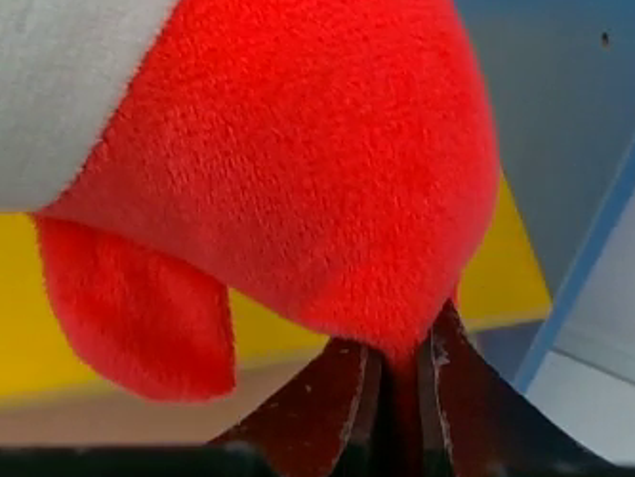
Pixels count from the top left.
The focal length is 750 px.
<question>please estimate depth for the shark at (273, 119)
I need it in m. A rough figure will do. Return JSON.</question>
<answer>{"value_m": 0.10}</answer>
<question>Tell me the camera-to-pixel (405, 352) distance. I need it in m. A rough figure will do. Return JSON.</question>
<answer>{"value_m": 0.11}</answer>
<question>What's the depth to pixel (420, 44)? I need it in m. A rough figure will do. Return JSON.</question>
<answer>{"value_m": 0.10}</answer>
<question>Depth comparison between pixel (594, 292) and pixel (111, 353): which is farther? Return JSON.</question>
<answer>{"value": "pixel (594, 292)"}</answer>
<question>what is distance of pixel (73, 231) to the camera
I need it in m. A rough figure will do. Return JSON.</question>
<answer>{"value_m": 0.12}</answer>
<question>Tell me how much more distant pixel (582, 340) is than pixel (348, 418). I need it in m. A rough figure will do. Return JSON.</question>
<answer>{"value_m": 0.52}</answer>
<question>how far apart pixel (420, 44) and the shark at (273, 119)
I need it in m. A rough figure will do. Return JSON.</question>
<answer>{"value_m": 0.02}</answer>
